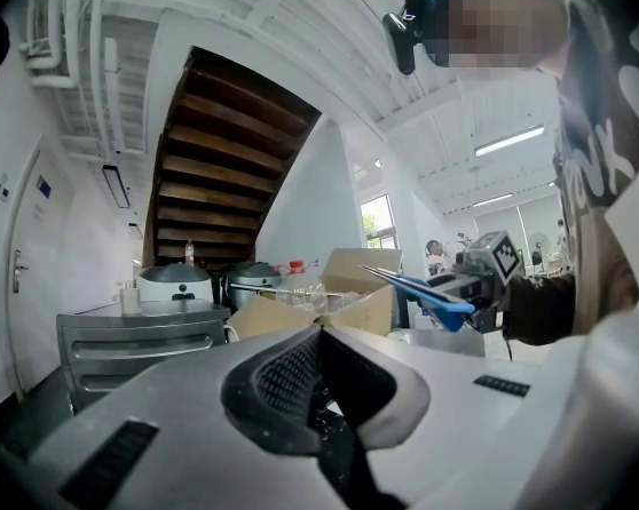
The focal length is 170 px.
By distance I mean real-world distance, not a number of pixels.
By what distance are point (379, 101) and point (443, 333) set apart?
2.140 meters

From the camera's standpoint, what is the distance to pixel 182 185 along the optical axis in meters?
1.361

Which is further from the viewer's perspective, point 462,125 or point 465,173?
point 465,173

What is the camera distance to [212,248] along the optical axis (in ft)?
6.890

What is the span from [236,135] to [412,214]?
1980 mm

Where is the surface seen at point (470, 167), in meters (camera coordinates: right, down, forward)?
(2.615, -1.467, 2.203)

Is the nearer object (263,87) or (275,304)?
(275,304)

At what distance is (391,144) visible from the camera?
1.826 m

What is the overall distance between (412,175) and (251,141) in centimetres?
283.0

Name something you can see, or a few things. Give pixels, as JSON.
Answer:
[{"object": "squeegee", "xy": [423, 291]}]

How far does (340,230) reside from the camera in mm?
1431

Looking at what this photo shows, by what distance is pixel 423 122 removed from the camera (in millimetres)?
1632

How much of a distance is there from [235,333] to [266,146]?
66.97 inches

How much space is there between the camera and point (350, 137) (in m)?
1.626

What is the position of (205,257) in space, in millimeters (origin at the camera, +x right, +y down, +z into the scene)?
(-1496, 55, 2032)

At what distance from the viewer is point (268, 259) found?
2.167 metres

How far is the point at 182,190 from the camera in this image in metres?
1.363

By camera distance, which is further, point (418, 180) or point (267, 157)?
point (418, 180)
